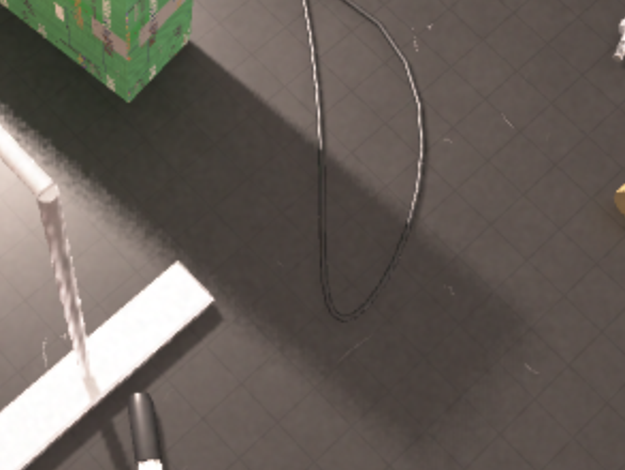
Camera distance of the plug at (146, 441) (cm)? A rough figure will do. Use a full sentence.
From where the picture was taken, the plug at (146, 441) is about 58 cm away.
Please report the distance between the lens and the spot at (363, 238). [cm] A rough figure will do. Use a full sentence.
The z-distance from the camera to the spot at (363, 238) is 65 cm.
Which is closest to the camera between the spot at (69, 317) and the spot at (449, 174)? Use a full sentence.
Of the two, the spot at (69, 317) and the spot at (449, 174), the one nearest the camera is the spot at (69, 317).
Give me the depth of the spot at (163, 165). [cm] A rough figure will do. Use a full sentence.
Along the camera's viewing axis, the spot at (163, 165) is 64 cm out.
